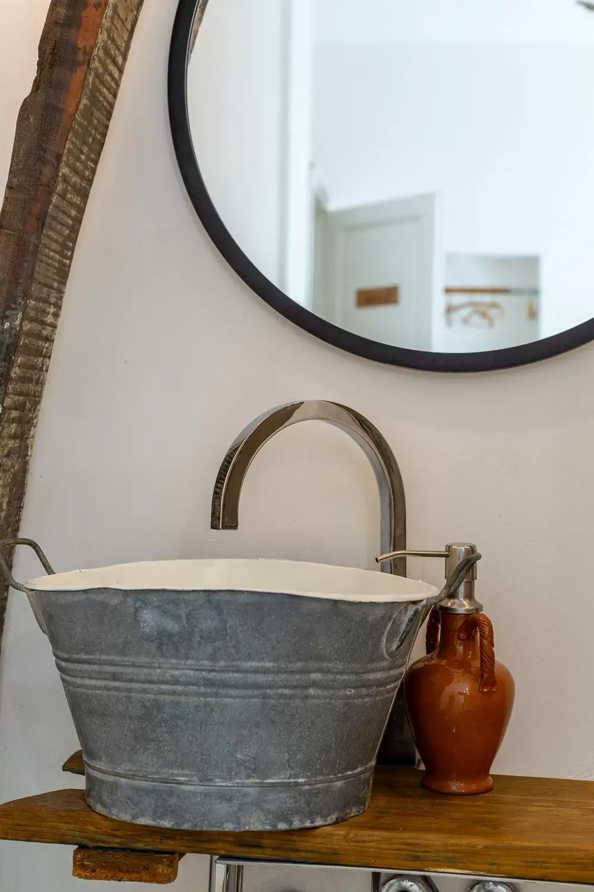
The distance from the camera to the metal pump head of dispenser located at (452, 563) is 109 cm.
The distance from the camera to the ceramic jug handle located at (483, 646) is 105 cm.
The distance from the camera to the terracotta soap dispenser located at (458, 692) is 104 cm.
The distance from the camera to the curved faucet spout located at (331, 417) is 113 cm.
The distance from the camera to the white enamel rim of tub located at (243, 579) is 115 cm.
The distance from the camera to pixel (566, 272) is 119 cm.
